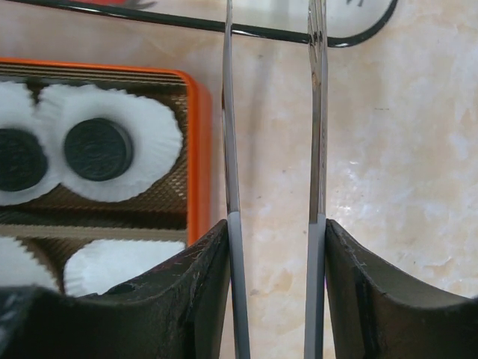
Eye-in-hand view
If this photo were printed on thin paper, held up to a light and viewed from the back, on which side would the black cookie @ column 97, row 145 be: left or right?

right

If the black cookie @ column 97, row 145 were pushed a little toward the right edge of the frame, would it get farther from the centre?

no

